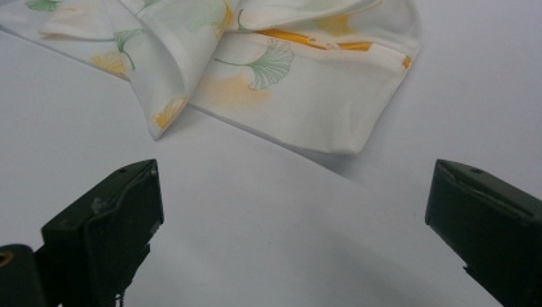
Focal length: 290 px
[request] Find the distance between the surface at (541, 144) and the camera. I need it in cm.
[reply] 16.1cm.
[request] What distance is there between the surface at (53, 139) and the surface at (100, 55) in cm?
[reply] 8.8cm.
[request] Tell me the distance from the viewpoint to the surface at (104, 27). I need it in cm.
[reply] 26.7cm.
[request] For the log: distance between the surface at (409, 142) and the surface at (338, 175) in cm?
[reply] 4.8cm.
[request] Estimate the camera's range to the surface at (100, 55). I need it in cm.
[reply] 24.2cm.
[request] So how far away from us is the surface at (338, 175) in this picture in cm?
[reply] 15.9cm.
[request] Camera distance of the surface at (512, 171) in cm?
[reply] 15.3cm.
[request] How much further from the camera does the surface at (53, 139) appear to be than the surface at (409, 142) in cm?
[reply] 2.7cm.
